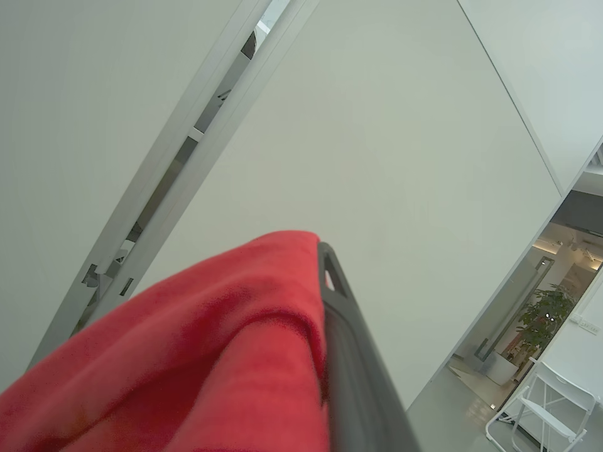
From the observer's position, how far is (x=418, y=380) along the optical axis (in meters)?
0.94

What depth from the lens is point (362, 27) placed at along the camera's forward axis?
0.48 meters

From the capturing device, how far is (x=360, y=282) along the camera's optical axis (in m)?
0.69

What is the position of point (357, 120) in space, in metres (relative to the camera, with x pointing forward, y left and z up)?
(0.540, -0.096, 0.181)

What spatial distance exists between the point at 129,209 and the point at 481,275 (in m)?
0.88

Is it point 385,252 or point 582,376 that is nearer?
point 385,252

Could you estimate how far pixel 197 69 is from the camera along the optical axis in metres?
0.47

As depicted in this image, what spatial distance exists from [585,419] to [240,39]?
3.26 m

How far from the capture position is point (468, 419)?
2249 millimetres

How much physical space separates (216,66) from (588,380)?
3.39 metres

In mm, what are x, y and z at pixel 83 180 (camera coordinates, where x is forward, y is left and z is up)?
(468, 336, 70)

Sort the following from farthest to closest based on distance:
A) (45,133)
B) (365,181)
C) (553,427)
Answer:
(553,427)
(365,181)
(45,133)

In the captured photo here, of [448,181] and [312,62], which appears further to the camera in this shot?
[448,181]

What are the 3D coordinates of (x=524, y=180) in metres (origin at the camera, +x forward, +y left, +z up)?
(0.762, -0.558, 0.114)

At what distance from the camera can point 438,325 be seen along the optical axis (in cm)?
86.7

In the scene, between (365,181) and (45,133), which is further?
(365,181)

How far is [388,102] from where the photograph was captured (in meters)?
0.55

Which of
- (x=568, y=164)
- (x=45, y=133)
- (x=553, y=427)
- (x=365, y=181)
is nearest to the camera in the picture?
(x=45, y=133)

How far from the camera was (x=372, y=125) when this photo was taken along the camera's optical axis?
0.55 m

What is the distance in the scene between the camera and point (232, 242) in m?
0.55

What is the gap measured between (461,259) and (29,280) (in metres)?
0.91

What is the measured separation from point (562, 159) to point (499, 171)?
0.23 meters

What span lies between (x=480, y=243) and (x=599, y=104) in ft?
1.53
